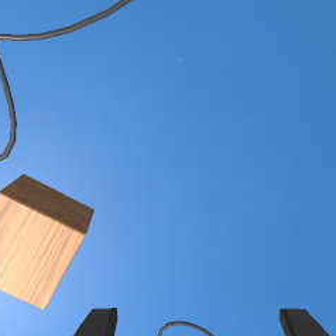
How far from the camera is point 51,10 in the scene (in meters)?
0.280

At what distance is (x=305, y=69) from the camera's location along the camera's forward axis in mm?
301

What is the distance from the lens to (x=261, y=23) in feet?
0.960

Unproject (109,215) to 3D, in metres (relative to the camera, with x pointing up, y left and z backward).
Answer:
(-0.035, 0.044, -0.308)

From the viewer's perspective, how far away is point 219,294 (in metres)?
0.326

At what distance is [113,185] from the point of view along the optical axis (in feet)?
0.997

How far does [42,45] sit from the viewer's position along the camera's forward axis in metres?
0.283

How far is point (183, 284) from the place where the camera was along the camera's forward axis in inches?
12.70

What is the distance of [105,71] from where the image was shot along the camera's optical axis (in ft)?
0.949

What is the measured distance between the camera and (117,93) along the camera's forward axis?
0.960 ft
